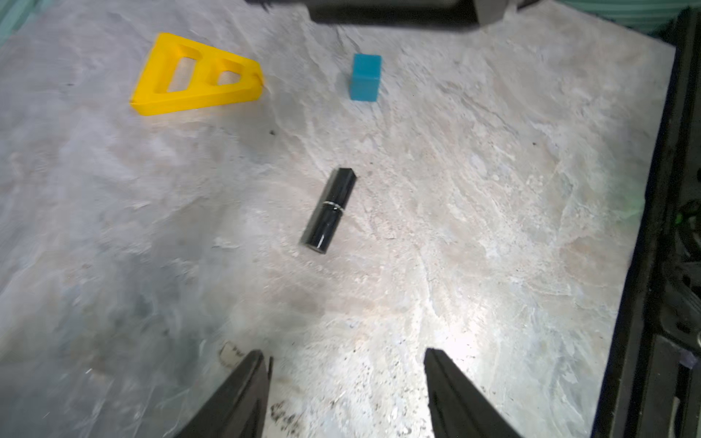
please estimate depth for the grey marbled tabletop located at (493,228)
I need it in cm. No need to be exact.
23cm.
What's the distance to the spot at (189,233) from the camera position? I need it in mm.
227mm.
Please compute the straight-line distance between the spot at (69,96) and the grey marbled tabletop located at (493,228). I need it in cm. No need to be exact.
47cm.
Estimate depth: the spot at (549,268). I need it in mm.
221mm.
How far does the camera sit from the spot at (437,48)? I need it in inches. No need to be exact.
12in.
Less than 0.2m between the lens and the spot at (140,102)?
No.
